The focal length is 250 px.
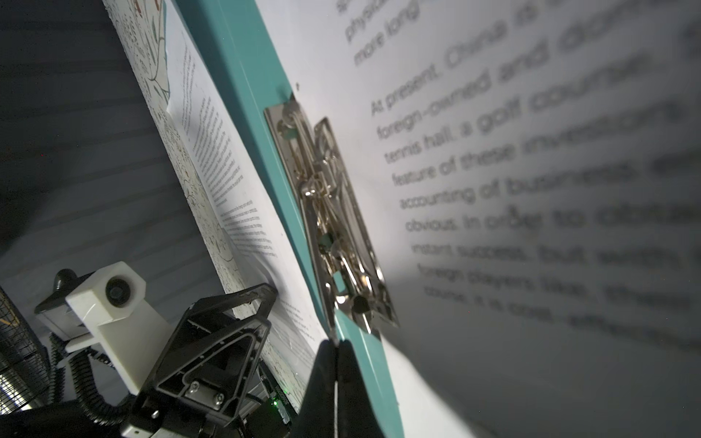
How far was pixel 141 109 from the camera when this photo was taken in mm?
497

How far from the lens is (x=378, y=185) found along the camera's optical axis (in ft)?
0.221

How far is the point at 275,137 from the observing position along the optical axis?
88mm

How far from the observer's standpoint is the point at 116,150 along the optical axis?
19.03 inches

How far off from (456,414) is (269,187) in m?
0.117

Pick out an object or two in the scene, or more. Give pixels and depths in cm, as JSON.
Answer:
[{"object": "metal clip", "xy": [333, 212], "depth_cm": 9.0}]

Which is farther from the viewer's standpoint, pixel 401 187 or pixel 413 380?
pixel 413 380

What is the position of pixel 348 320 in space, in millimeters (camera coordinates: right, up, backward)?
(5, -48, -119)

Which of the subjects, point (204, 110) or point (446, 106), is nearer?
point (446, 106)

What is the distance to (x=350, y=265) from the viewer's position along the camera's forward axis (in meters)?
0.093

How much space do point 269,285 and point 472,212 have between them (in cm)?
19.2

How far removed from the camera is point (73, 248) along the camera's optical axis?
0.468 m

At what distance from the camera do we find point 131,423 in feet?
0.518

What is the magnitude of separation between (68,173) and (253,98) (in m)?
0.573

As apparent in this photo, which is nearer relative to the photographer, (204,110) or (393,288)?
(393,288)

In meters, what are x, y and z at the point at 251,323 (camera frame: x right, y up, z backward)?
(-0.061, -0.074, -0.176)

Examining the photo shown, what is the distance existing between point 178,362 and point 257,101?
0.173 meters

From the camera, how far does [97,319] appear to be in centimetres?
16.3
